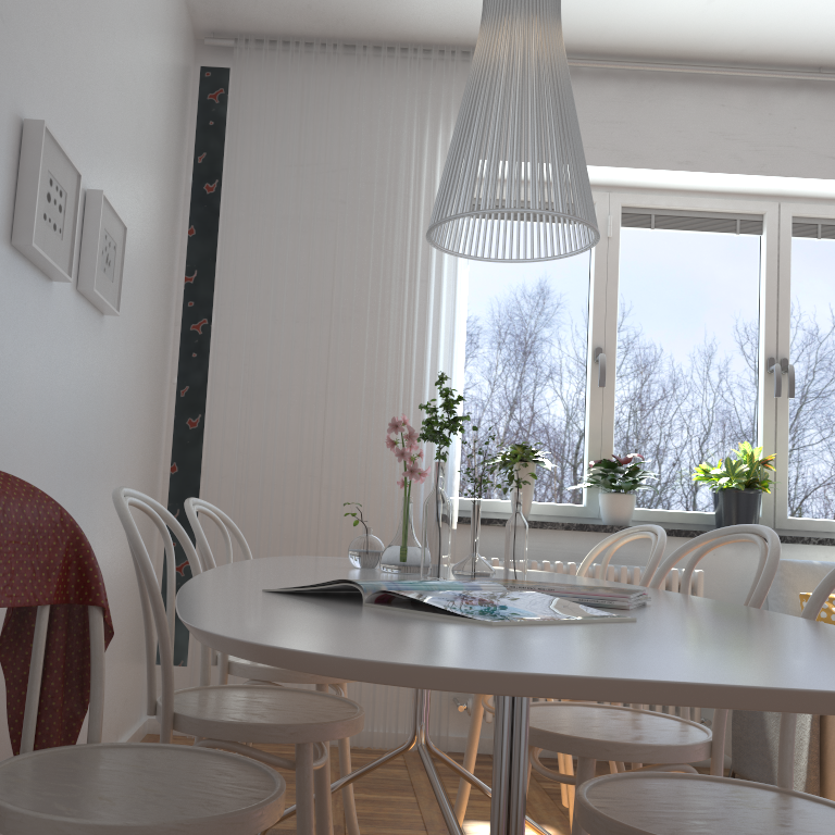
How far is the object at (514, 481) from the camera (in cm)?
200.8
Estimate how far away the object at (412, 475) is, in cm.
211.1
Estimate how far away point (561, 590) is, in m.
1.49
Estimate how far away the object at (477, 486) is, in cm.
187.5
